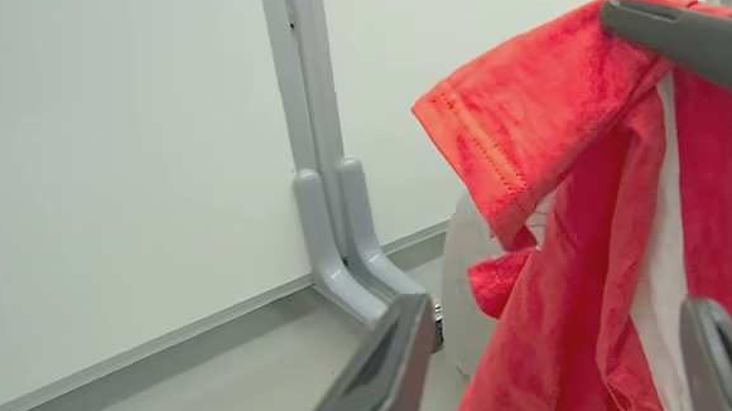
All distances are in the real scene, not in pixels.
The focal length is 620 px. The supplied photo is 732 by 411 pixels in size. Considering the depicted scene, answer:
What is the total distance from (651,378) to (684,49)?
116 mm

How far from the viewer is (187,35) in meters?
0.78

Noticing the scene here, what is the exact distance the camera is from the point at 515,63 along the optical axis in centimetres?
21.6

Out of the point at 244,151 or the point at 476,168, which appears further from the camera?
the point at 244,151

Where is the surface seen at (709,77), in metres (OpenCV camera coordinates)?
(0.105, -0.042, 0.178)

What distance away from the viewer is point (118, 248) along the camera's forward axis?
2.653 feet

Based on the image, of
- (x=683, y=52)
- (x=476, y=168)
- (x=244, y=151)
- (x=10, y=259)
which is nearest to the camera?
(x=683, y=52)

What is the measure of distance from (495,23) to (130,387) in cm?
75.2

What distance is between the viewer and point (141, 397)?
2.894 feet

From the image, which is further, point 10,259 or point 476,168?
point 10,259

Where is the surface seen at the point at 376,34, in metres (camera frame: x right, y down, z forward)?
(0.021, -0.234, 0.911)

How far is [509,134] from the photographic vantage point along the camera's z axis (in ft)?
0.69

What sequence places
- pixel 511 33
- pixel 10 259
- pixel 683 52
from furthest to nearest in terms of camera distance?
pixel 511 33 > pixel 10 259 > pixel 683 52

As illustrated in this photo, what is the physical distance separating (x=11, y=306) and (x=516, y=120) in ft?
2.33

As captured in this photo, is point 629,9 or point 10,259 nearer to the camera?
point 629,9

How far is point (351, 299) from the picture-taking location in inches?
35.48

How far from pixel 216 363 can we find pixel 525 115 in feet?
2.62

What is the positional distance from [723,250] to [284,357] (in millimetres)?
786

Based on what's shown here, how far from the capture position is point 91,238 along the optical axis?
789 millimetres

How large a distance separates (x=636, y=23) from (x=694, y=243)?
7.7 cm

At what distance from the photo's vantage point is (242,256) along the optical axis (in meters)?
0.90

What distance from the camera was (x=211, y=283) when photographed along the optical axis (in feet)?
2.90

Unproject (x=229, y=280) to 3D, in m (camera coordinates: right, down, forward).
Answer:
(-0.176, 0.103, 0.898)
